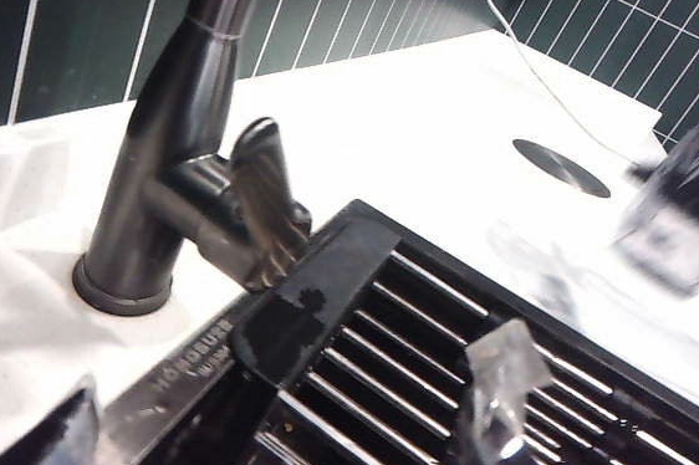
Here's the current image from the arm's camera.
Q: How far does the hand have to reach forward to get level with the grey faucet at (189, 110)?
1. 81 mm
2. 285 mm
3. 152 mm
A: 3
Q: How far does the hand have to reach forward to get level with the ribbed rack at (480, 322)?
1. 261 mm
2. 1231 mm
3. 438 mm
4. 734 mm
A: 1
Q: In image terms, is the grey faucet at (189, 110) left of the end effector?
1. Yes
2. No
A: 1
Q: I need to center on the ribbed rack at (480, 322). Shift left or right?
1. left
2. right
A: 2
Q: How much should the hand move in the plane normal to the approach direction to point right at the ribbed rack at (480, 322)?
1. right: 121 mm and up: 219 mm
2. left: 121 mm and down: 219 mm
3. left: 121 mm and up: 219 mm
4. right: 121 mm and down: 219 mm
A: 4
